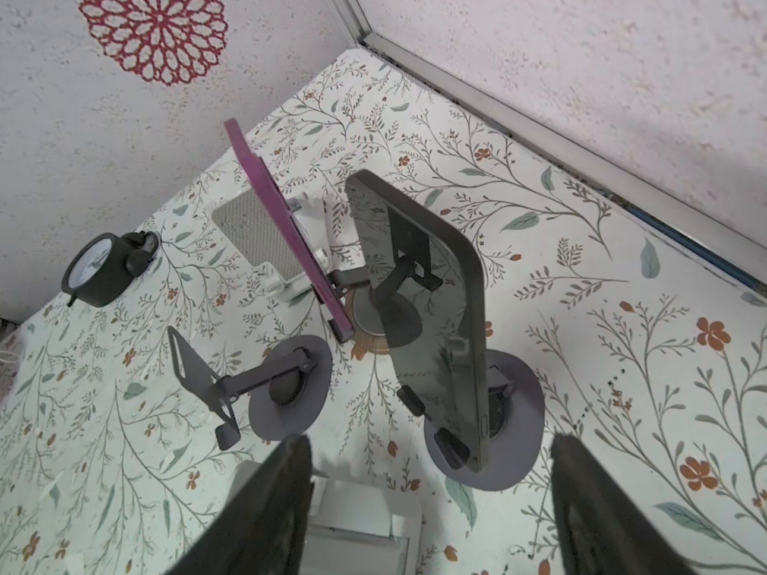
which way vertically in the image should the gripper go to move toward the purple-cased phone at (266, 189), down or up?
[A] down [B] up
[B]

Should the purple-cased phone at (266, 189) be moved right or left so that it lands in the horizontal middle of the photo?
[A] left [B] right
[B]

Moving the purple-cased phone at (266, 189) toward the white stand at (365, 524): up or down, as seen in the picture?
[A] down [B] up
[A]

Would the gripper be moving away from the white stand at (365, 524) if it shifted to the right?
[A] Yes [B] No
[A]

